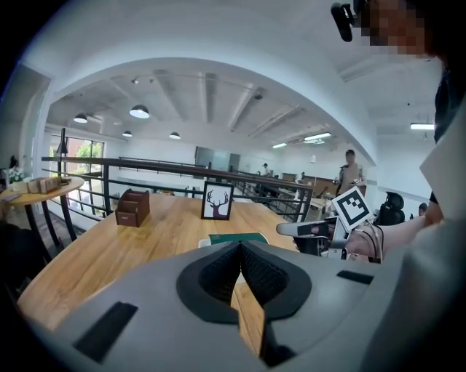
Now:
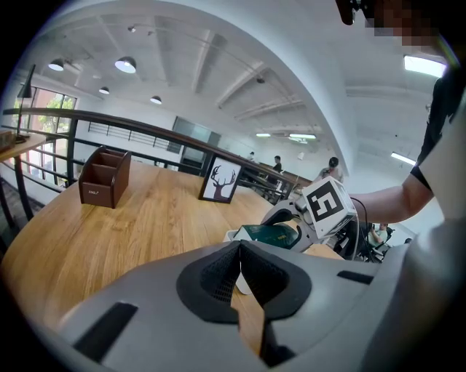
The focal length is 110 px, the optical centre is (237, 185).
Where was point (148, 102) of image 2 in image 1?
[168, 138]
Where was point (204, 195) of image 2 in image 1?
[205, 215]
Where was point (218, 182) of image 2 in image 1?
[214, 203]
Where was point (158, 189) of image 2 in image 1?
[171, 213]
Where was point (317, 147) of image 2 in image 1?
[336, 144]
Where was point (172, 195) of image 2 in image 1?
[181, 217]
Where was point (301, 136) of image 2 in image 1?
[315, 137]
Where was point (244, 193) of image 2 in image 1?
[250, 209]
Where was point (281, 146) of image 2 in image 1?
[300, 152]
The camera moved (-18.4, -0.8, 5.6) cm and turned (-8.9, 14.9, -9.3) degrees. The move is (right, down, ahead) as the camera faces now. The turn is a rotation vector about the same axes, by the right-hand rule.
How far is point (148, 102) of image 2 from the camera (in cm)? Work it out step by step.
Match in image 1: (168, 138)
Lens distortion: too large to triangulate
Depth by eye ~ 344.1 cm
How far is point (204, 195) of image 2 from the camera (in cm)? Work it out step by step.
Match in image 1: (205, 215)
Lens distortion: small
Without the rotation = (205, 215) rotated by (8.9, -14.9, 9.3) degrees = (168, 191)
Shift in x = 168 - 204 = -36 px
Pixels from centre = 168 - 237 = -69 px
Depth = (focal length * move right - pixels from centre * move ahead) / shift = (110 * (-18.4) - (-69) * 5.6) / (-36) = (-2024 - (-386.4)) / (-36) = -1637.6 / (-36) = 45.5 cm
